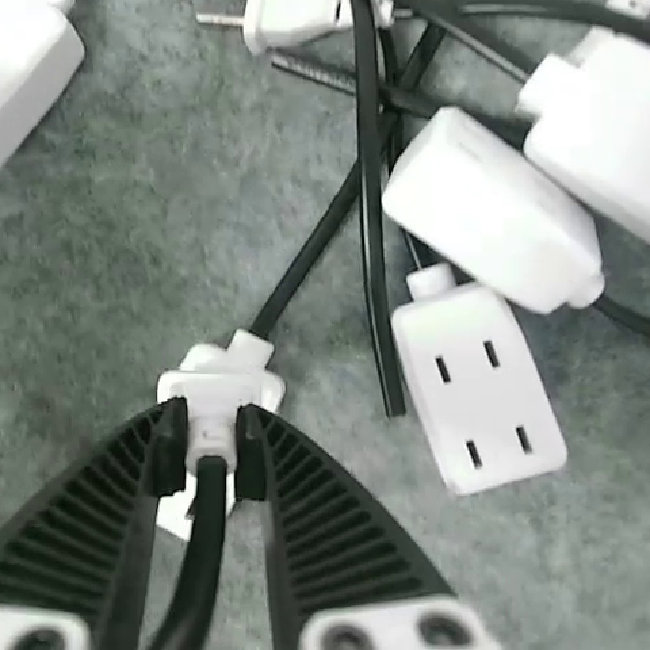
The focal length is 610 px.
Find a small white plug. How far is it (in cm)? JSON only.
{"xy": [466, 192], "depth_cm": 13.4}
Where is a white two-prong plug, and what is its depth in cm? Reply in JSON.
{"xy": [220, 379], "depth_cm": 13.9}
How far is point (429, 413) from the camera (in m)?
0.15
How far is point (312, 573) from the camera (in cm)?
8.6
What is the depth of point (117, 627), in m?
0.08
